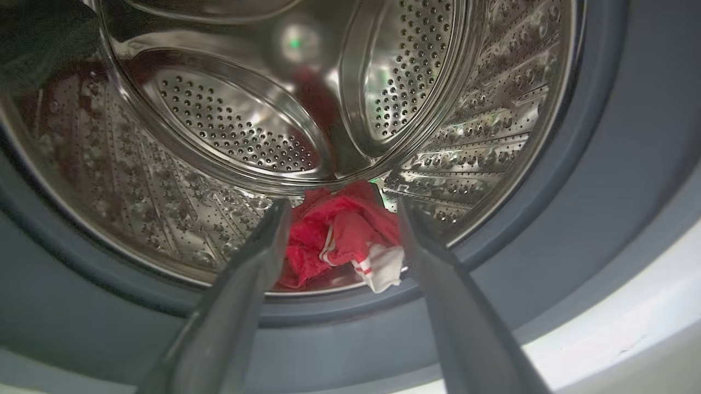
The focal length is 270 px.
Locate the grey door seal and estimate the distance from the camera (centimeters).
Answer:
[602,164], 14.4 centimeters

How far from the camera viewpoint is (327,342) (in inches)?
8.58

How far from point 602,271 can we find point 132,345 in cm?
26.5

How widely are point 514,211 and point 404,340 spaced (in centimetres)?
13.1

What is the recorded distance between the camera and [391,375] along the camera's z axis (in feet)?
0.626

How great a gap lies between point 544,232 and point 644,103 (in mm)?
91

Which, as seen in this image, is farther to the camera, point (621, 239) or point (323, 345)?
point (323, 345)

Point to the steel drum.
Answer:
(230,120)

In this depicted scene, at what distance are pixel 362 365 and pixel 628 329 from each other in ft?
0.620

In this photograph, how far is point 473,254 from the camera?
0.737 ft

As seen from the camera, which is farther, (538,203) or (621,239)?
(538,203)

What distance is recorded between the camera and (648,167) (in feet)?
0.390

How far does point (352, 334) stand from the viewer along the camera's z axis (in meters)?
0.223

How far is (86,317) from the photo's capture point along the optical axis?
13.8 cm

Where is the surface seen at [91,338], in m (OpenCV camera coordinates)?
(-0.134, 0.077, 0.135)

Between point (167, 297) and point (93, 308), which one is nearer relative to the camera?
point (93, 308)

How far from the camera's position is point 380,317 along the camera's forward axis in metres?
0.231

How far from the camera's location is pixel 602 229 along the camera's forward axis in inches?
5.59

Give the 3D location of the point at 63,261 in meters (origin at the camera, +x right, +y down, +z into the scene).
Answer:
(-0.151, 0.038, 0.137)
